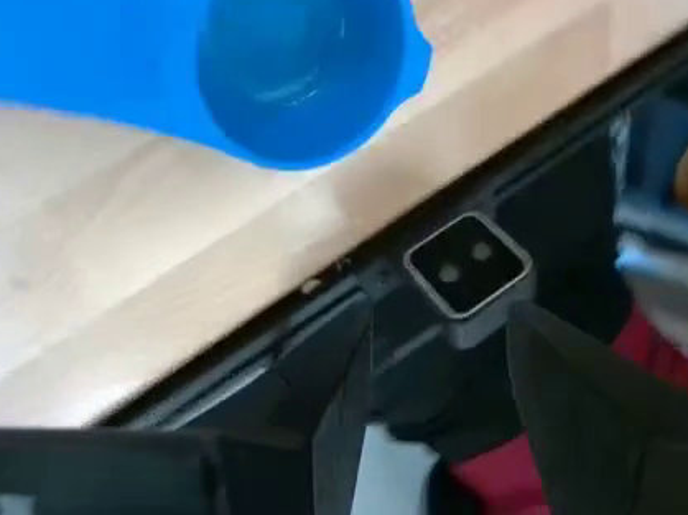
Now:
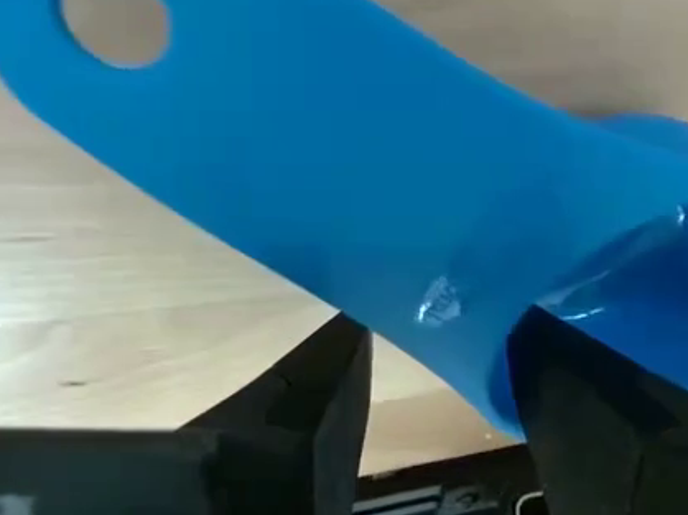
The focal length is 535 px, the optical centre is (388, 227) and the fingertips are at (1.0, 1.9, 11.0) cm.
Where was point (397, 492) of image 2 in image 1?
[323, 293]
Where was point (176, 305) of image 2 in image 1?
[46, 197]
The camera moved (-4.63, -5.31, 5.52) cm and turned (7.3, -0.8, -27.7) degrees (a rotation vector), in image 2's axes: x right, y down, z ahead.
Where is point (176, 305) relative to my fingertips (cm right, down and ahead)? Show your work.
Match in image 1: (46, 197)
Lens distortion: small
Corrected for the turn = (46, 197) rotated by (-7.3, 0.8, 27.7) degrees = (98, 113)
Shift in y = 113 - 305 = -192 px
Pixels from centre = 113 - 227 = -114 px
Depth = (focal length * move down - pixels from centre * move ahead) / shift = (535 * (-5.31) - (-114) * 5.52) / (-192) = (-2840.85 - (-629.28)) / (-192) = -2211.57 / (-192) = 11.5 cm
Right of the camera = (x - centre x) * depth / focal length = (176 - 388) * 11.5 / 535 = -4.6 cm
Down from the camera = (y - centre y) * depth / focal length = (305 - 227) * 11.5 / 535 = 1.7 cm
From the fingertips = (right, down, depth) - fingertips = (-4.6, 1.7, 11.5) - (1.0, 1.9, 11.0) = (-5.6, -0.2, 0.5) cm
Between the fingers? no
